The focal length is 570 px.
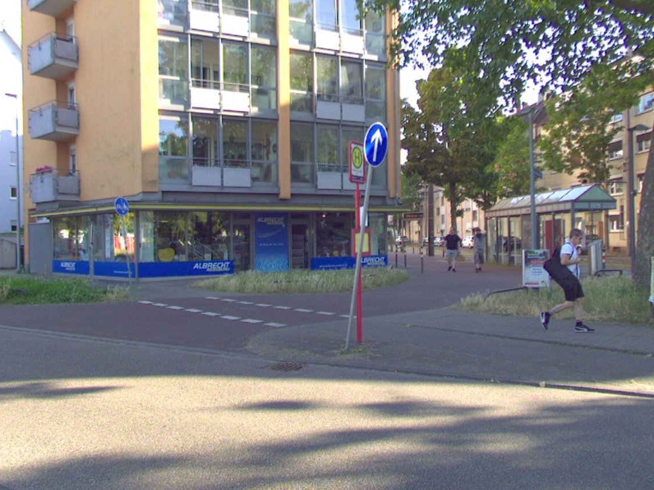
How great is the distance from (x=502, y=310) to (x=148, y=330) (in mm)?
7319

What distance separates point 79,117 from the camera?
77.1 feet

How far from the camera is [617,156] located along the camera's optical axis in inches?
1833

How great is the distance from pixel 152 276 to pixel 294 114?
8.06 meters

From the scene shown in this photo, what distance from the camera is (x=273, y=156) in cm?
2237

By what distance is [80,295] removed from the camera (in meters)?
15.0

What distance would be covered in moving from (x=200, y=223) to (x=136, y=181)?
25.0 feet

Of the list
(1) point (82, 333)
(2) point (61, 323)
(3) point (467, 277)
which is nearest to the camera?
(1) point (82, 333)

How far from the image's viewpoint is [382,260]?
25244 millimetres

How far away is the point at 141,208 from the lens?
19.3 meters

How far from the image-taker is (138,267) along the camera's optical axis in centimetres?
2031

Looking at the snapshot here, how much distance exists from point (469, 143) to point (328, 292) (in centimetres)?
1647

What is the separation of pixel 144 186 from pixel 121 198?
1.30m

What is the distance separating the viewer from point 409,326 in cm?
1077

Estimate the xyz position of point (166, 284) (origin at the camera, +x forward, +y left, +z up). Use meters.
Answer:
(20.01, 5.64, -1.36)

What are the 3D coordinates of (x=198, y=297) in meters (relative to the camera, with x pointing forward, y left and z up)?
(16.02, 3.62, -1.44)

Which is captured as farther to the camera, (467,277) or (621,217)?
(621,217)

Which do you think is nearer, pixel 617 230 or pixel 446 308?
pixel 446 308

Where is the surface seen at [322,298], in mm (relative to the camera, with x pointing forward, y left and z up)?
(15857, 118, -1426)

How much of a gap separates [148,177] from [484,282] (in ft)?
38.8

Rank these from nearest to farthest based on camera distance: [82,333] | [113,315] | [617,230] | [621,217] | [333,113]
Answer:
[82,333] → [113,315] → [333,113] → [621,217] → [617,230]

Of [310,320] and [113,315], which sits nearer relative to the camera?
[310,320]

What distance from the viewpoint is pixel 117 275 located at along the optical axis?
21.1 metres
